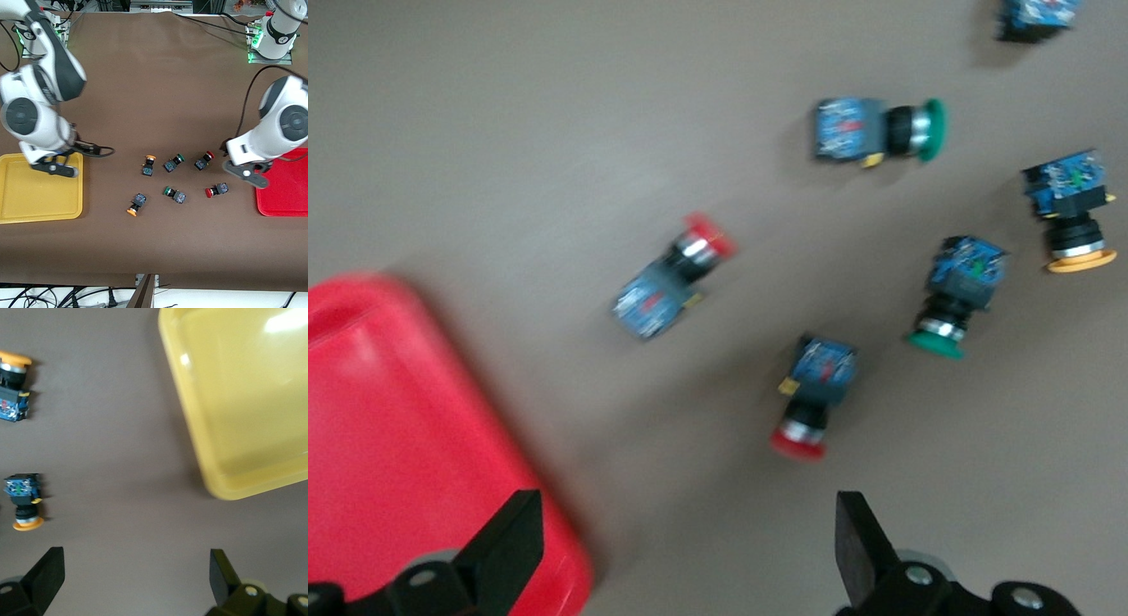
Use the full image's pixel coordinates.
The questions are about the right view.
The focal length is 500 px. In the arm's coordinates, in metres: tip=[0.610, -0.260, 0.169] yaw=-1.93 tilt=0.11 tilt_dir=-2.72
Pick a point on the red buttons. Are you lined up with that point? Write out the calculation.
Red buttons: at (669, 278)
Spot straight below the gripper: (686, 362)
Offset right in the picture ≈ -0.009 m
Offset up in the picture ≈ 0.060 m
Picture right, in the arm's axes = (cos(yaw), sin(yaw)) = (cos(-1.93), sin(-1.93)) = (-0.352, -0.936)
Picture up, in the arm's axes = (-sin(yaw), cos(yaw)) = (0.936, -0.352)
Move = offset right × picture right + offset up × picture up = -0.009 × (-0.352, -0.936) + 0.060 × (0.936, -0.352) = (0.059, -0.013) m
Goal = tip + move = (0.610, -0.260) + (0.059, -0.013) = (0.669, -0.273) m
Length of the move = √(0.059² + (-0.013)²) = 0.060 m
Lined up (within 0.02 m)? 0.060 ≥ 0.02, so no
